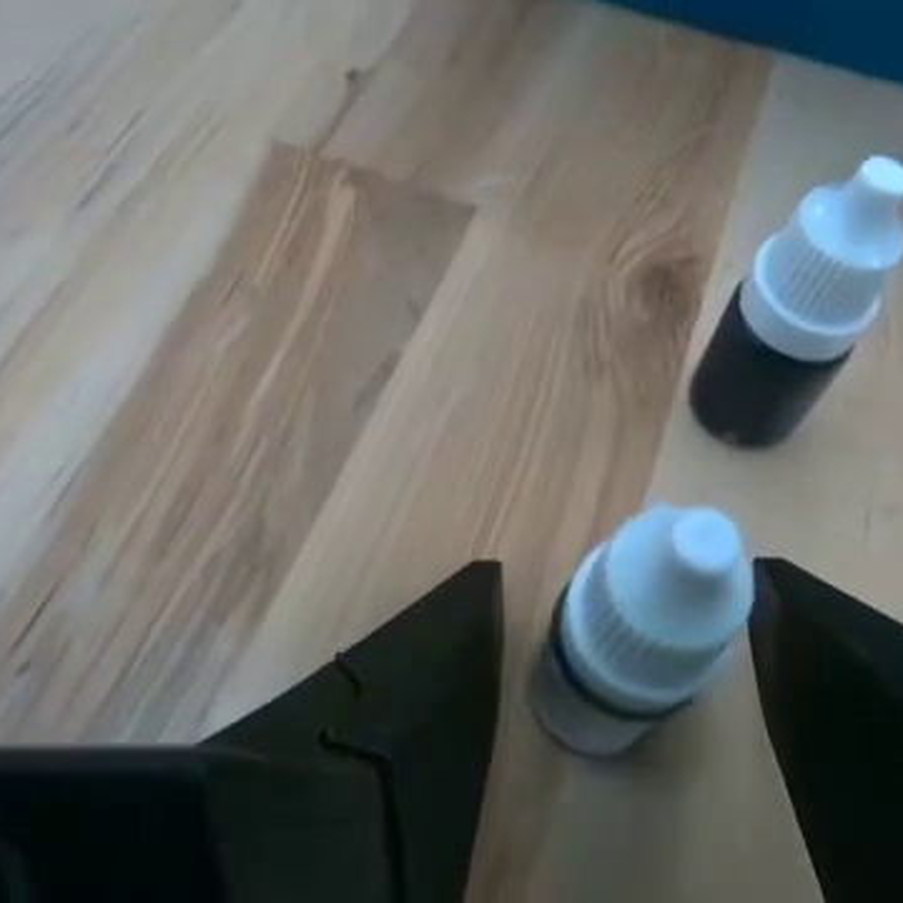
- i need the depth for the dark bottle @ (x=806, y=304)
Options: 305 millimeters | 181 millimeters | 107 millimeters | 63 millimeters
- 107 millimeters
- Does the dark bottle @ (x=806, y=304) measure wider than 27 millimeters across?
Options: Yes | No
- No
